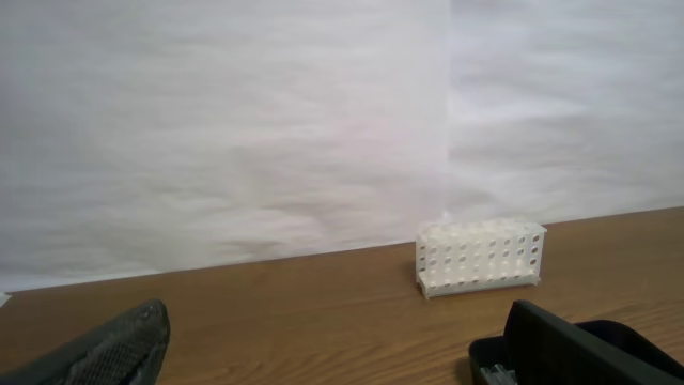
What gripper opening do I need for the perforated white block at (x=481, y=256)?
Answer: 10.1 cm
